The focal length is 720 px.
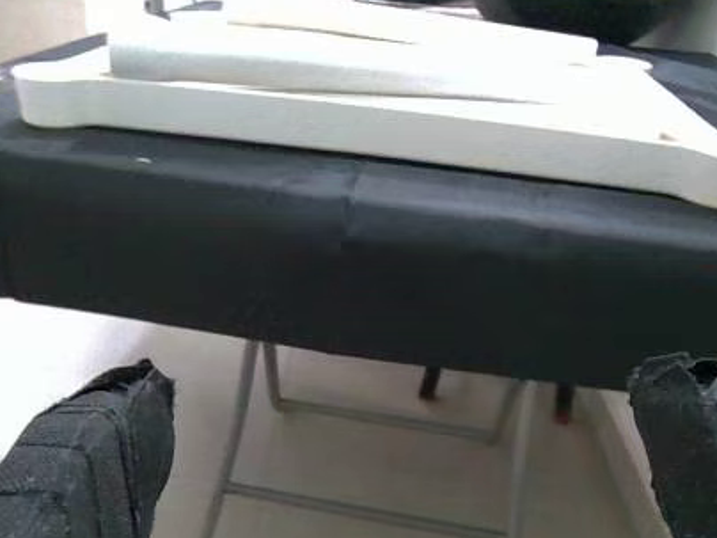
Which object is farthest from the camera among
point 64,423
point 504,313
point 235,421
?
point 235,421

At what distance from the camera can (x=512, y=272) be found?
1.453ft

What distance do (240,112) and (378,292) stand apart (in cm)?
17.6

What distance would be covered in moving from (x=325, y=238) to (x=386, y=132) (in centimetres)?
11.1

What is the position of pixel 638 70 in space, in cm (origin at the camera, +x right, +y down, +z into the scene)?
(29.4, -20.8, 77.7)

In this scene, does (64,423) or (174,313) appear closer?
(64,423)

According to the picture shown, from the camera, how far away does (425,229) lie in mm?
447

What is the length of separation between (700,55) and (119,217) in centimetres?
101.4

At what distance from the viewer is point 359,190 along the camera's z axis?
471 mm

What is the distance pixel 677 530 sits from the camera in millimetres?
89

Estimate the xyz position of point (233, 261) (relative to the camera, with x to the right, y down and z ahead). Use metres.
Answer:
(-0.082, -0.004, 0.468)

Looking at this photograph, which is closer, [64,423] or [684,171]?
[64,423]

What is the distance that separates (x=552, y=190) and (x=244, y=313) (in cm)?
22.7

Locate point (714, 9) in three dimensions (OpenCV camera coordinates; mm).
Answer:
(549, -399, 1148)

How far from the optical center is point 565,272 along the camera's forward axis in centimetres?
43.9

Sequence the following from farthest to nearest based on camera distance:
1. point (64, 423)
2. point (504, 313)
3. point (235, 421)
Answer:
point (235, 421) > point (504, 313) > point (64, 423)

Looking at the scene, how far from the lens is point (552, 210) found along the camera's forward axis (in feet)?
1.524

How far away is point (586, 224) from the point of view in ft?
1.468

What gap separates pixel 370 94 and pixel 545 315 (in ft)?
0.703

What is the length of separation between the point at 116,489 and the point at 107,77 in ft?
1.676

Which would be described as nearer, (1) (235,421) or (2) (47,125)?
(2) (47,125)

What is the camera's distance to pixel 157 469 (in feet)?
0.310

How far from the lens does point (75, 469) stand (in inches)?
2.88
